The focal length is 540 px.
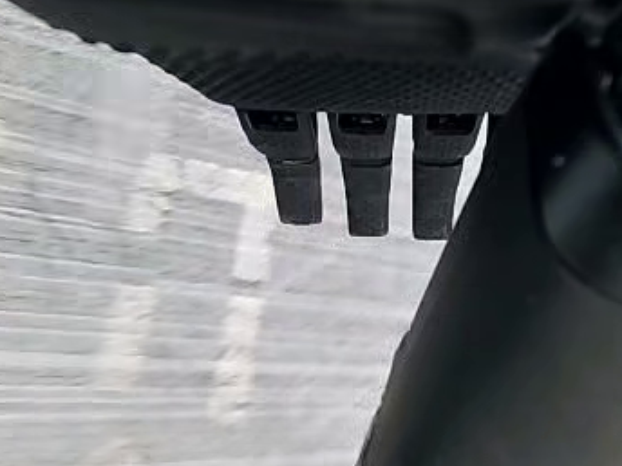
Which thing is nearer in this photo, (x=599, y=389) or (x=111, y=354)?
(x=599, y=389)

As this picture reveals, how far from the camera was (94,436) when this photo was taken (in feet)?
1.977

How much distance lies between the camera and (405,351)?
70mm

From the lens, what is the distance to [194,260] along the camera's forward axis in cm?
66.0

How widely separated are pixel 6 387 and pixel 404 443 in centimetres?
60.2

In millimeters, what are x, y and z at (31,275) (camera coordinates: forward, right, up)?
(592, -271, -44)

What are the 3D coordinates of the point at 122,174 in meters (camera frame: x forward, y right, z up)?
(0.637, -0.199, 0.062)

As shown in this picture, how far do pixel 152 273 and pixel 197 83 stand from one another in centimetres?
58.2

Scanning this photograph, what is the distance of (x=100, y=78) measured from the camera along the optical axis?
24.73 inches

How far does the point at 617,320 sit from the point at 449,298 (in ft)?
0.062

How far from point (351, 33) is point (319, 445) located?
71.2 cm

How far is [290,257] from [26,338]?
28.9 cm

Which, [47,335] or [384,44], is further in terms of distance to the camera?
[47,335]

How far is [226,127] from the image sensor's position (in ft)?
2.265

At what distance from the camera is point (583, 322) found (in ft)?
0.158

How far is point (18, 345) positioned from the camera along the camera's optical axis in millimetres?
581

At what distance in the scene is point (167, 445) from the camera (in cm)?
63.0

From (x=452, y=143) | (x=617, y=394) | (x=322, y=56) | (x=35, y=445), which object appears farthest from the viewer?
(x=35, y=445)

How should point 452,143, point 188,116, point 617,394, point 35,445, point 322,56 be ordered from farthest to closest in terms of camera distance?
point 188,116 > point 35,445 > point 452,143 > point 322,56 > point 617,394

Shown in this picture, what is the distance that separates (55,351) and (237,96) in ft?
1.906

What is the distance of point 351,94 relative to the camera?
8.1 centimetres

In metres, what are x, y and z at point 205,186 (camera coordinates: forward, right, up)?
(0.673, -0.120, 0.054)

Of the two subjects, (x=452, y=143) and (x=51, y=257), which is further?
(x=51, y=257)
